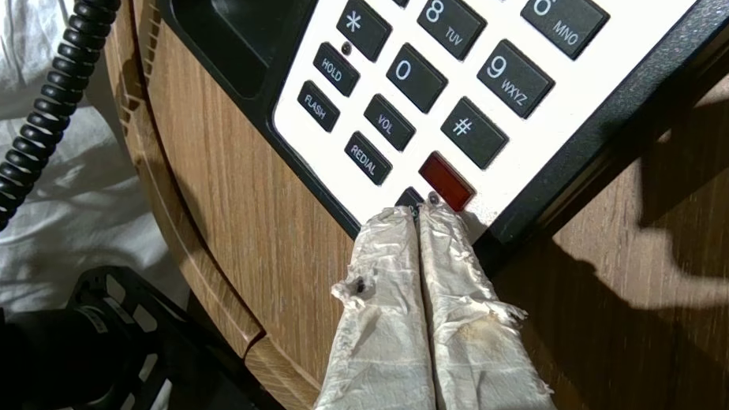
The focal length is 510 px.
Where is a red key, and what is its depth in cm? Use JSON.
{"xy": [446, 180], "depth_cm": 12.6}
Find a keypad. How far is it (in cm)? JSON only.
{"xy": [448, 71], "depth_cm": 11.9}
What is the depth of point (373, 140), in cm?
13.9
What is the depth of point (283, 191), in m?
0.208
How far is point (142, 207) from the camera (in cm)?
54.5
